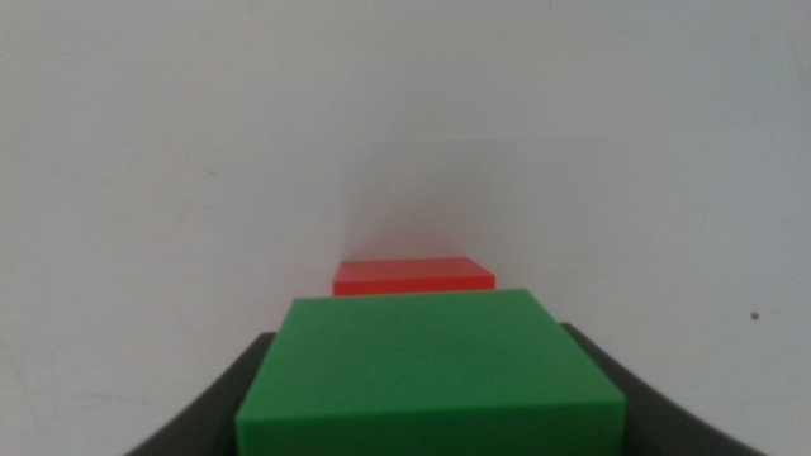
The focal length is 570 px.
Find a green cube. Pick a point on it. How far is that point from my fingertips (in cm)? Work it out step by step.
Where the fingertips would meet: pixel (429, 368), depth ≈ 11.9 cm
Green cube: pixel (444, 374), depth ≈ 10.3 cm
Forward = object depth - fingertip depth = 10.3 - 11.9 = -1.6 cm
Right of the fingertips ≈ 0.2 cm
Down from the fingertips ≈ -0.3 cm
Total distance = √(forward² + right² + down²) = √((-1.6)² + 0.2² + (-0.3)²) = 1.6 cm
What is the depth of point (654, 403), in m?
0.084
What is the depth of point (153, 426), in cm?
21.6
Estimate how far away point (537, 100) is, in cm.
22.1
